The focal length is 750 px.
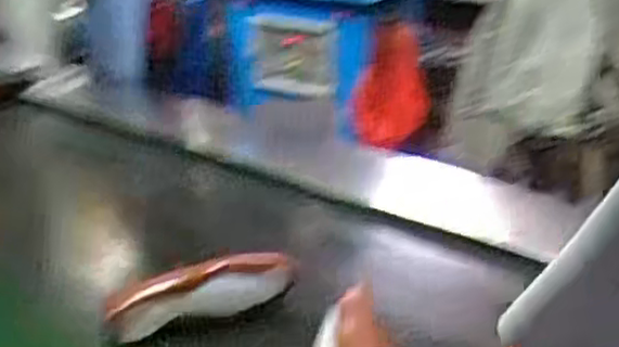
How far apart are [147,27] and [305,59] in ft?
2.441

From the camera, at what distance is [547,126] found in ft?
5.556

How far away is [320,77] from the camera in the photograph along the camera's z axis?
2.841 meters

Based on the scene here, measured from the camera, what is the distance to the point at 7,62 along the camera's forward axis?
248.3 cm

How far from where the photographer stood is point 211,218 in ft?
5.002

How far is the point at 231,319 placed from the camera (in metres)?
1.115

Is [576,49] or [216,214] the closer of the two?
[216,214]

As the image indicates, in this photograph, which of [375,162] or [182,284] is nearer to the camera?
[182,284]

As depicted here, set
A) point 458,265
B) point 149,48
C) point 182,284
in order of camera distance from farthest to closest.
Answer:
point 149,48 > point 458,265 > point 182,284

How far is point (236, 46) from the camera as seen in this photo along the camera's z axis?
2.855 metres

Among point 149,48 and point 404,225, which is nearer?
point 404,225

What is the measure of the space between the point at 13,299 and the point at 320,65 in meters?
1.753

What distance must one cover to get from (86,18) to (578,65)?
1.418m

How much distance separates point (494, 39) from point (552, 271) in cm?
159.9

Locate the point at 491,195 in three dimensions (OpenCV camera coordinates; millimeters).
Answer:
(411, 51, 1701)

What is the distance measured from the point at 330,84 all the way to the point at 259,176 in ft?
4.476

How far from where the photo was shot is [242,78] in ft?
9.559

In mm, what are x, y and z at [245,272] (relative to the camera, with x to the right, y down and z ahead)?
(-94, 146, 1100)

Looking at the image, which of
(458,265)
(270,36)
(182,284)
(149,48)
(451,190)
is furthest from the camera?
(270,36)

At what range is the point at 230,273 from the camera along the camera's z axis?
1.095 metres

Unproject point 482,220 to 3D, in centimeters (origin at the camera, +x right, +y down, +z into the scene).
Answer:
(40.0, 10.9, 173.7)

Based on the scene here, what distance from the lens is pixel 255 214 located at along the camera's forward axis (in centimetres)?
153.0

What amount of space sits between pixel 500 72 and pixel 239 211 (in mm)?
727
